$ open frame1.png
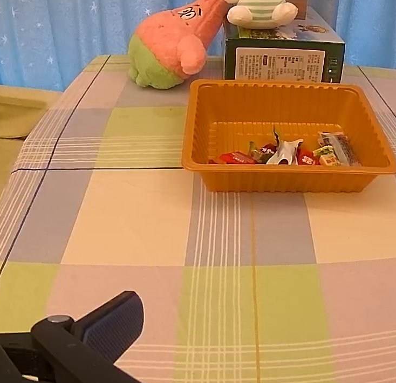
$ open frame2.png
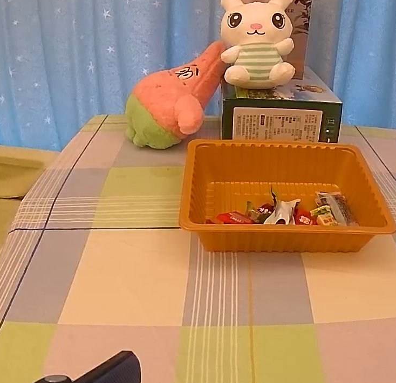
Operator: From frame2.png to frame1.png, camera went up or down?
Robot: down
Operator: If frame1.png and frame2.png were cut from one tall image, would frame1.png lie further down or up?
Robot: down
